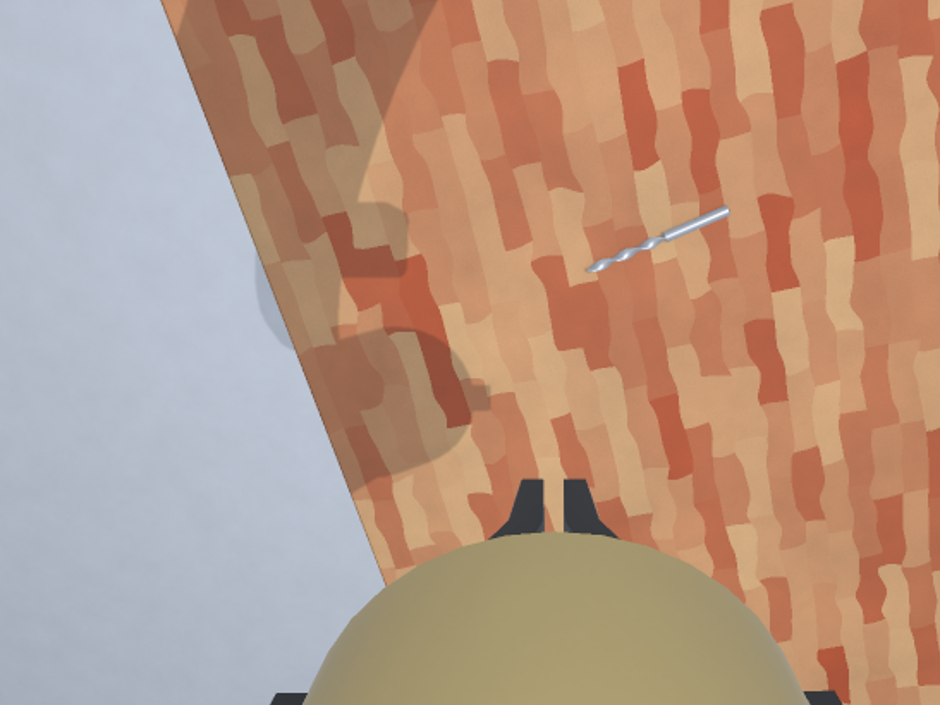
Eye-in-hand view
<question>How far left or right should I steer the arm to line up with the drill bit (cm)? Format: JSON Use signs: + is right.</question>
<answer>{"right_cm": 5.7}</answer>
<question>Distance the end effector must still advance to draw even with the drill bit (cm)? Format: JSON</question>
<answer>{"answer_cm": 18.1}</answer>
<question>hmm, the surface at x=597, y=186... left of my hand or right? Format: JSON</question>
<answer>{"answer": "right"}</answer>
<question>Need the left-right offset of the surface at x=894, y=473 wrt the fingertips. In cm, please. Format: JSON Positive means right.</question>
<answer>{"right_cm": 19.6}</answer>
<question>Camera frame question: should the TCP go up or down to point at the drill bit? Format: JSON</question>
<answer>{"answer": "up"}</answer>
